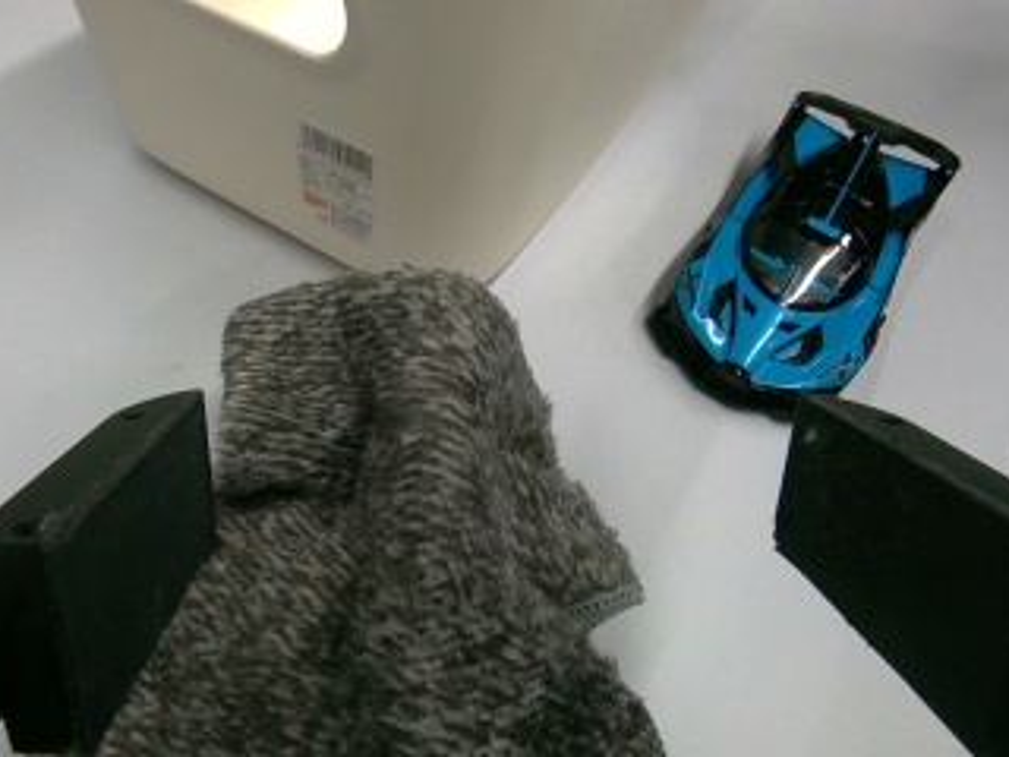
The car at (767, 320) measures 0.065 metres across.
